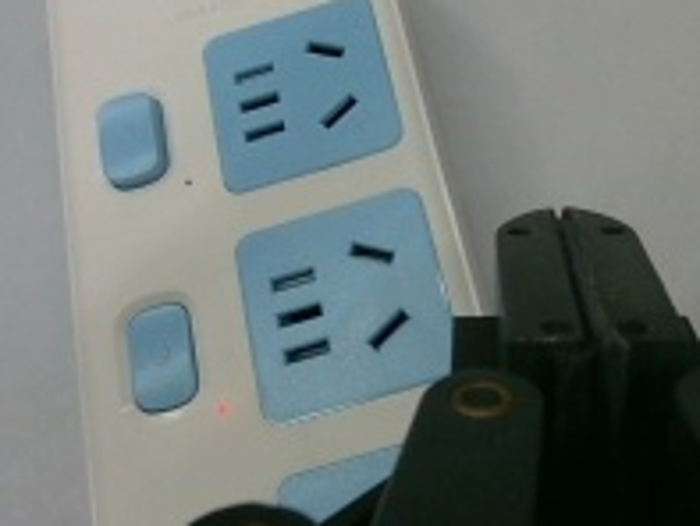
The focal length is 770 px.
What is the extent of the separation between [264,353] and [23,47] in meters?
0.122

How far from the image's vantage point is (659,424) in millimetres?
73

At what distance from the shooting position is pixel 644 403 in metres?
0.074

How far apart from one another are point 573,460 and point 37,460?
0.441 ft

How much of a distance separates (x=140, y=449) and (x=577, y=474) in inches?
3.44

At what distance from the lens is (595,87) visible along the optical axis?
165 millimetres

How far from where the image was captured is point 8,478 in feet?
0.586

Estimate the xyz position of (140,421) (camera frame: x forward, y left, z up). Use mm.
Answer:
(143, 35, -27)

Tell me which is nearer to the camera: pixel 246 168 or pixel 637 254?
pixel 637 254

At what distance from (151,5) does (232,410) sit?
8.6 cm

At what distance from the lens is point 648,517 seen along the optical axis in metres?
0.076

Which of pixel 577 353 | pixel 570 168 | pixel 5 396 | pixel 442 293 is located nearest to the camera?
pixel 577 353

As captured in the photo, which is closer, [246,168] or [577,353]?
[577,353]

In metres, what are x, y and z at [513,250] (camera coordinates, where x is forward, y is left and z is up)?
(0.095, -0.021, 0.002)

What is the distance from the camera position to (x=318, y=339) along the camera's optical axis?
137 millimetres

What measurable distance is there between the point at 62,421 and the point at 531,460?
0.455ft

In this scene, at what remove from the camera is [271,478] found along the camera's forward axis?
0.133 m

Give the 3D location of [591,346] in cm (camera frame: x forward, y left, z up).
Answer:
(7.6, -2.5, -0.9)

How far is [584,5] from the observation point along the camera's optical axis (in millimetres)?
171

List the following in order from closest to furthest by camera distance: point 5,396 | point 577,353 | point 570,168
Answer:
point 577,353 → point 570,168 → point 5,396

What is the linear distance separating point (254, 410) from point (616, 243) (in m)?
0.071

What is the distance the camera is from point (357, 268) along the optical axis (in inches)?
5.44
